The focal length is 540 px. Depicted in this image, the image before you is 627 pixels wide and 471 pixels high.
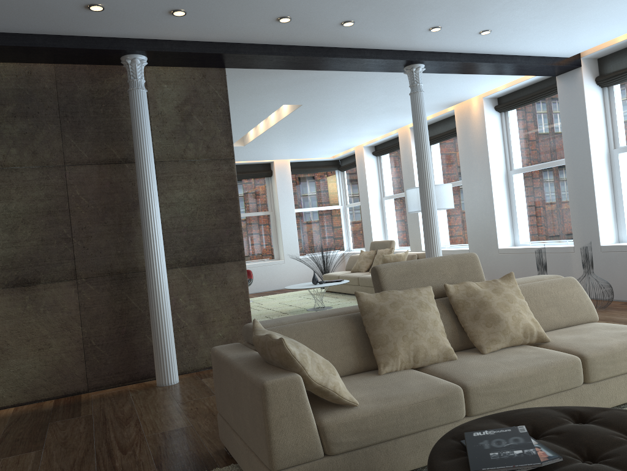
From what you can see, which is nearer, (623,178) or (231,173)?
(231,173)

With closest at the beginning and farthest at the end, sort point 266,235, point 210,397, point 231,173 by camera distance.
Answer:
1. point 210,397
2. point 231,173
3. point 266,235

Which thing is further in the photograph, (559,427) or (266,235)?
(266,235)

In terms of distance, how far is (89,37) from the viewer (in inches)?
177

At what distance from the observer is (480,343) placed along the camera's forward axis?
312cm

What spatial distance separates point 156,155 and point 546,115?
5543 mm

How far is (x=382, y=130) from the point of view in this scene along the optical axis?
33.4ft

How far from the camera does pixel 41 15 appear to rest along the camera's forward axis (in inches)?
158

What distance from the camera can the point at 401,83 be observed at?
6979mm

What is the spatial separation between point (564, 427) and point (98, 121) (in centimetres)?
442

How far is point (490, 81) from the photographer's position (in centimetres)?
736

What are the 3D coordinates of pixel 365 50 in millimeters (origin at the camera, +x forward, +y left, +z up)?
(5514, -532, 1875)

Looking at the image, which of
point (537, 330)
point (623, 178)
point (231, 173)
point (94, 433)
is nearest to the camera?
point (537, 330)

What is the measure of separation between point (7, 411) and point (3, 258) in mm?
1253

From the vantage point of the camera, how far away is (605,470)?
1.65 m

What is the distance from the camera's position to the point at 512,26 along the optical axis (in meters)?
5.30

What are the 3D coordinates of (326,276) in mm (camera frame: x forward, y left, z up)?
(10787, -249, -809)

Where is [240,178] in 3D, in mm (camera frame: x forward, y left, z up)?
(12630, 1688, 1332)

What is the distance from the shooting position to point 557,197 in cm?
764

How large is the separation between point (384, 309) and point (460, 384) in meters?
0.59

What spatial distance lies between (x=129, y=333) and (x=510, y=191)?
610cm

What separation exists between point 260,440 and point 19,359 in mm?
3193

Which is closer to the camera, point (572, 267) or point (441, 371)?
point (441, 371)
